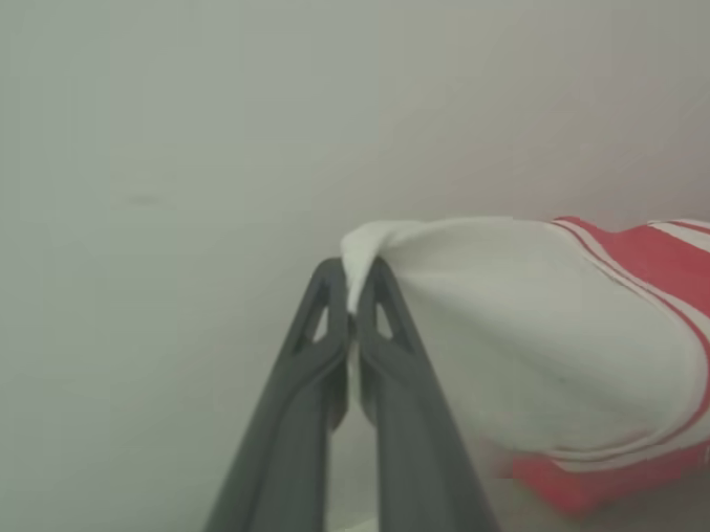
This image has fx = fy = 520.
Q: Find the difference in distance from the camera, the spot at pixel x=36, y=526 versus the spot at pixel x=11, y=244. In inches, please. No need to be exact.
A: Approximately 4 in
Q: Based on this photo, what's the distance between the spot at pixel x=11, y=244 and the pale wall seen at x=23, y=86 (inches)? No need to be exact.
A: Approximately 3 in
Q: Of the spot at pixel x=101, y=462 and the pale wall seen at x=23, y=86, which one is farther from the camera?
A: The spot at pixel x=101, y=462
Q: Distance of the spot at pixel x=74, y=252 from the lens (inches)? No need to be exact.
A: Approximately 11 in
Q: What's the camera depth reading for the spot at pixel x=269, y=250 (inches)? No need to be exact.
A: Approximately 12 in
Q: Any idea how far the spot at pixel x=173, y=51 is from the spot at pixel x=36, y=526 (inches)? No need to be exact.
A: Approximately 14 in
